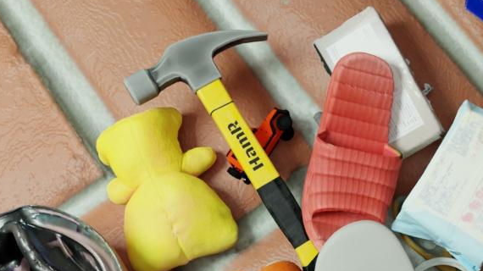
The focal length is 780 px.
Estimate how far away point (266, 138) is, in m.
0.907
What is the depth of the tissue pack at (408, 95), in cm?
95.0
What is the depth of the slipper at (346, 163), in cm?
86.7
